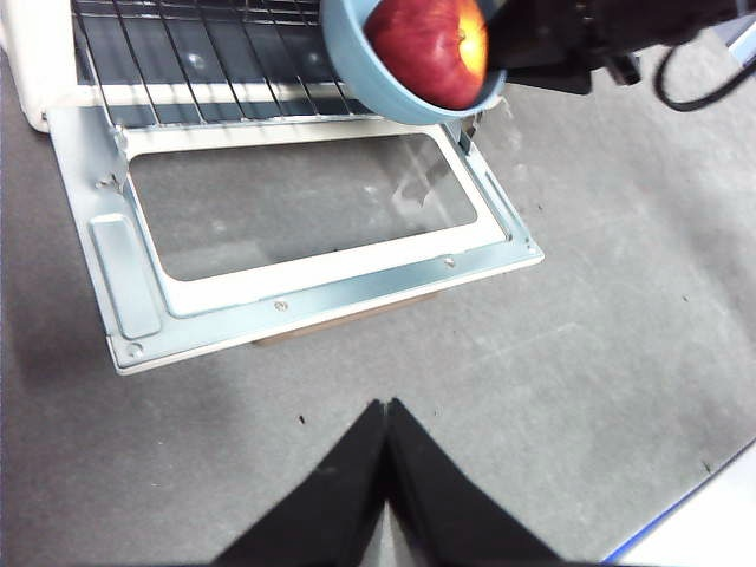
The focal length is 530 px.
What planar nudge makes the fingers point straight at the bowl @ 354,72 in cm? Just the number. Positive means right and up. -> (-2.0, 7.7)
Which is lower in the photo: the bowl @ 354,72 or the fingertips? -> the fingertips
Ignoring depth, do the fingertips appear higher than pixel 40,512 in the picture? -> yes
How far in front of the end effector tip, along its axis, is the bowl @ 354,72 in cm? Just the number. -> 24.4
